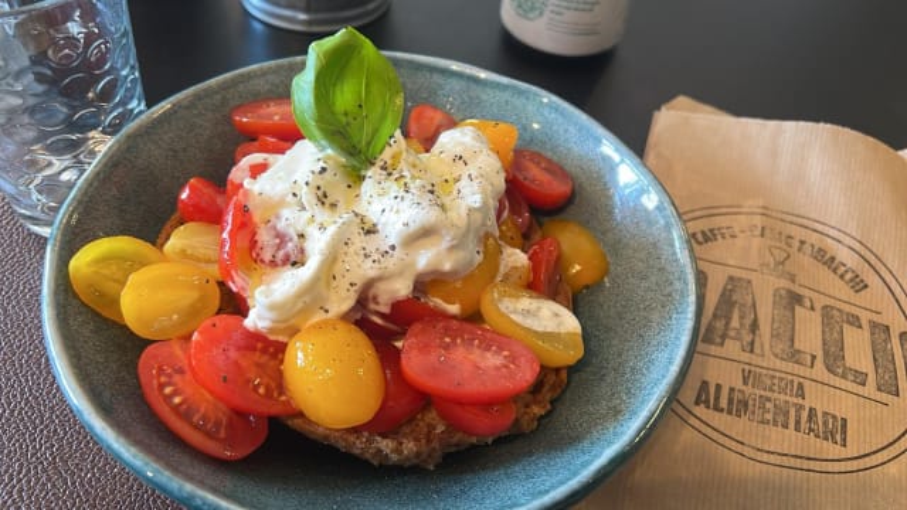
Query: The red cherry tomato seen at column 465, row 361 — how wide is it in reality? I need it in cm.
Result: My estimate is 2.2 centimetres.
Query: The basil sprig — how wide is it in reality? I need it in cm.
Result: My estimate is 3.2 centimetres.
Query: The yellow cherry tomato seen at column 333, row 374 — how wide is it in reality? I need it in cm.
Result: My estimate is 2.6 centimetres.
